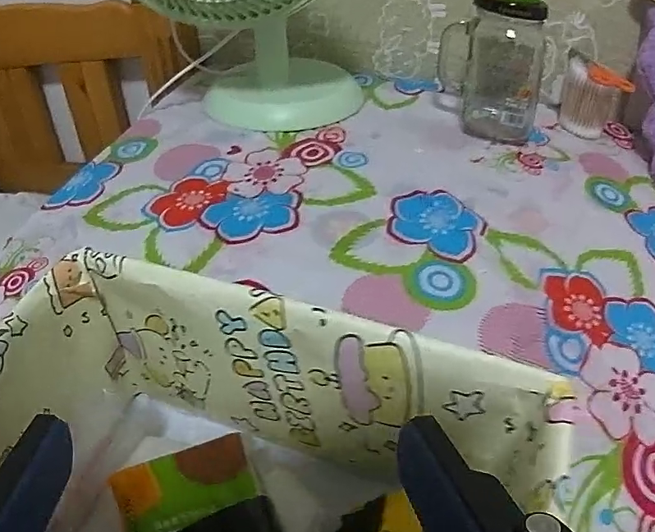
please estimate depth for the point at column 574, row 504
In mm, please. Roughly 206 mm.
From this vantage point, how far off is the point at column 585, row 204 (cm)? The depth is 39.5 cm.
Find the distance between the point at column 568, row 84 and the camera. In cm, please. The camera is 48.1 cm from the point at column 568, row 84.
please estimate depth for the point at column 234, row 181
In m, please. About 0.404 m from the camera.
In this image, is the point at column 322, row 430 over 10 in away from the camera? No
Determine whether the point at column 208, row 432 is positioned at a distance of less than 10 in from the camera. Yes
